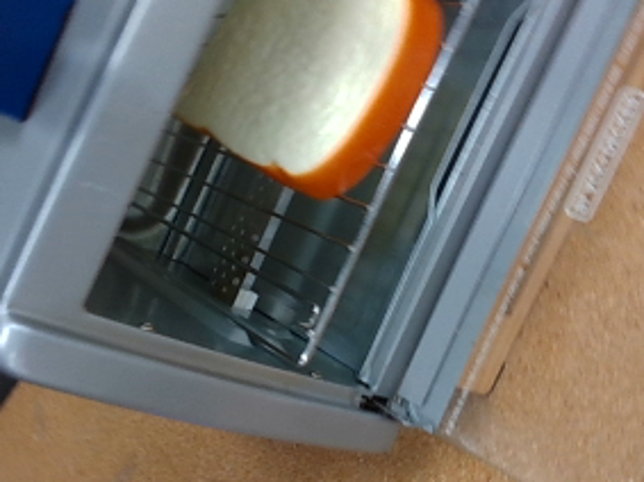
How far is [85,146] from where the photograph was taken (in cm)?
22.3

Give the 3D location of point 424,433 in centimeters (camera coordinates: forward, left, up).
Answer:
(38.8, -5.7, -10.7)

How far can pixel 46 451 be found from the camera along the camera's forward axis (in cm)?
64.9

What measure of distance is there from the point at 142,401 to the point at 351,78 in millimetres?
147

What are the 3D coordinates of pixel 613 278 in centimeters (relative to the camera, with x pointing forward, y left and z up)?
(34.3, -14.3, -1.8)

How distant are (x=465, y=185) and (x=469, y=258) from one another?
33 mm

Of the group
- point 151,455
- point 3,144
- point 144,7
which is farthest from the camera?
point 151,455

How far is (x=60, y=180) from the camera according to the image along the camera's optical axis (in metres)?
0.224

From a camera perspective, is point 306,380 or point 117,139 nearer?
point 117,139

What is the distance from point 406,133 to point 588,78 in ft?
0.306

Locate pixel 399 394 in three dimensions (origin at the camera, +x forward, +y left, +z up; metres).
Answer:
(0.319, -0.035, -0.070)

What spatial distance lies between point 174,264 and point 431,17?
245mm

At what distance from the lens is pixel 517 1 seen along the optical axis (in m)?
0.314

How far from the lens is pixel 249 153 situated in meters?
0.310

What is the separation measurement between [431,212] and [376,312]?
59 mm

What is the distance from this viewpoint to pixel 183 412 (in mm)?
251

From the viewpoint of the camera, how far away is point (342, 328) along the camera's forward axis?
358mm

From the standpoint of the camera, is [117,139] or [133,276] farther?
[133,276]

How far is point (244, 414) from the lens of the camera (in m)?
0.264

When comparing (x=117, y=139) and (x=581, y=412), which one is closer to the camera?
(x=117, y=139)

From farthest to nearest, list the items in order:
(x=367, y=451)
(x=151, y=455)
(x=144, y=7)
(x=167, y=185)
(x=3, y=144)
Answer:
1. (x=151, y=455)
2. (x=167, y=185)
3. (x=367, y=451)
4. (x=3, y=144)
5. (x=144, y=7)

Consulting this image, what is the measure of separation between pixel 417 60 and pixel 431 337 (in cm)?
12.3

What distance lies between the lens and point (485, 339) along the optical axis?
0.309m
